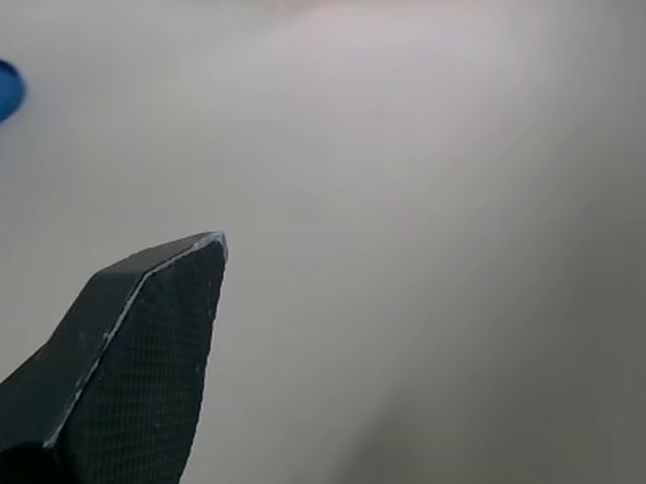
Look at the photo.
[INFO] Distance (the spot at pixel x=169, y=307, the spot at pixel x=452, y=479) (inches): 3
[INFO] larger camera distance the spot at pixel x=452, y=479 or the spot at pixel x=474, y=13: spot at pixel x=474, y=13
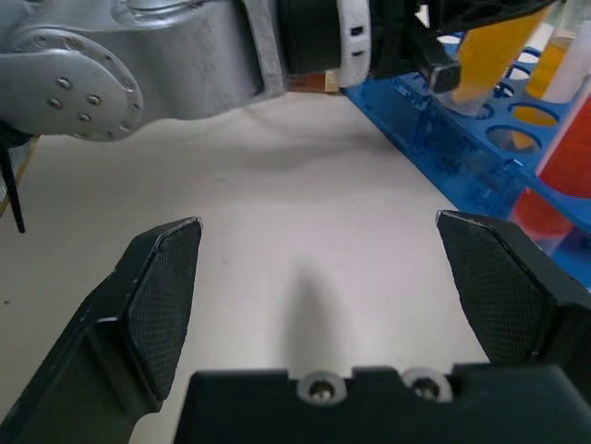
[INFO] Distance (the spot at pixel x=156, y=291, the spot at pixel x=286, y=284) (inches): 4
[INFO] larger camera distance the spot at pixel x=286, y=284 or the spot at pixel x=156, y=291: spot at pixel x=286, y=284
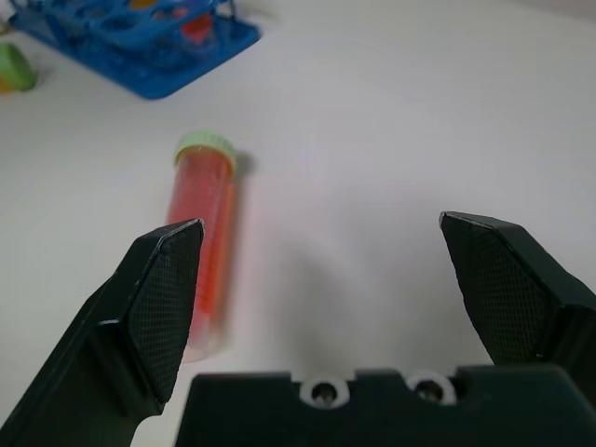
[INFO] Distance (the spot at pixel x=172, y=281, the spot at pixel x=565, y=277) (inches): 3
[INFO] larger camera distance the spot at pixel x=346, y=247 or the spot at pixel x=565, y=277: spot at pixel x=346, y=247
